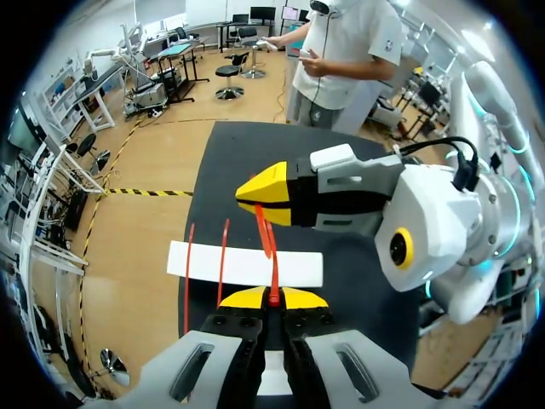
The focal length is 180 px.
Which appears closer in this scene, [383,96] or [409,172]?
[409,172]

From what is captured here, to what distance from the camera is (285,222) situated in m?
0.154

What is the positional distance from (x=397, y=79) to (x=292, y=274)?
228.8cm

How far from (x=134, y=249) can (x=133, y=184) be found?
0.616 meters

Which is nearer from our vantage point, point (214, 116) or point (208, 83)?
point (214, 116)

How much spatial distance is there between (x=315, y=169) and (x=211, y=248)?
0.797 ft

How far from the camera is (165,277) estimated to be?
1.007 meters

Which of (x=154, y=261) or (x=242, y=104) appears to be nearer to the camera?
(x=154, y=261)

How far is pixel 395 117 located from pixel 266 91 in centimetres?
171.0

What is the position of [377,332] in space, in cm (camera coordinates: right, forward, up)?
(27.0, 34.5, -32.7)

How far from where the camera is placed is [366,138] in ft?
6.064

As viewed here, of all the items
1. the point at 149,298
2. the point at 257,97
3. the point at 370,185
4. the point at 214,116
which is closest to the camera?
the point at 370,185

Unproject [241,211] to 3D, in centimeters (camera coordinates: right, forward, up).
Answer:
(-8.8, 44.5, -0.2)

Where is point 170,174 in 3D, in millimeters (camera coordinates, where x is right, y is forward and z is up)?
(-908, 1337, 313)

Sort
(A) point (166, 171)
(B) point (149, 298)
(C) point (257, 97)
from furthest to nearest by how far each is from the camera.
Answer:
(C) point (257, 97), (A) point (166, 171), (B) point (149, 298)

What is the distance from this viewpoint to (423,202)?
0.251 feet

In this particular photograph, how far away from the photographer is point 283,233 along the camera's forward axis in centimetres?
43.6

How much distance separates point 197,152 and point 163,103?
1.086 m

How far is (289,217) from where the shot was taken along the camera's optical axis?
0.493 ft

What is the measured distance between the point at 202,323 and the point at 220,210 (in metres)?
0.283

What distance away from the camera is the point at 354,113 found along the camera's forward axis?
57.15 inches

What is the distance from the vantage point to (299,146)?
0.562 metres

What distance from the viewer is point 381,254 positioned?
0.421 feet
